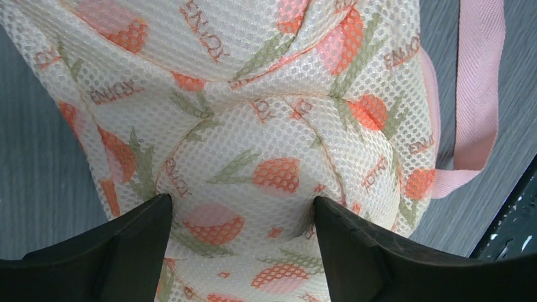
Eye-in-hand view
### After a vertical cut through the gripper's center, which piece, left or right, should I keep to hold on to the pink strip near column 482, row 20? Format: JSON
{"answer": "right"}

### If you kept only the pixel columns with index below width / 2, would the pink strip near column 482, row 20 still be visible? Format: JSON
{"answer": "no"}

